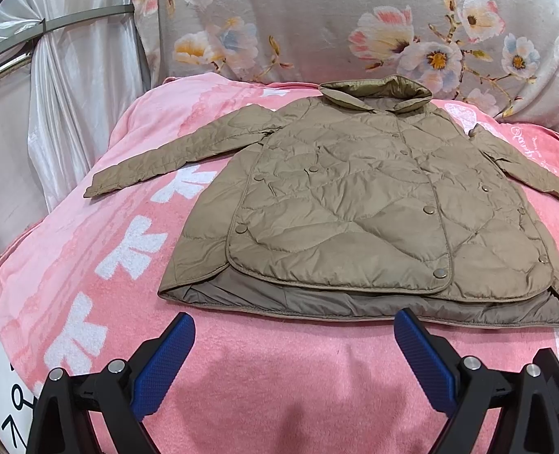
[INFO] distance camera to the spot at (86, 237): 31.3cm.
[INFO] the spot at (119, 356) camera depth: 18.5cm.
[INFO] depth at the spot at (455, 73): 51.4cm.
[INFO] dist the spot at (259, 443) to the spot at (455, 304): 19.3cm.
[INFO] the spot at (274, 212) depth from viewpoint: 28.0cm.
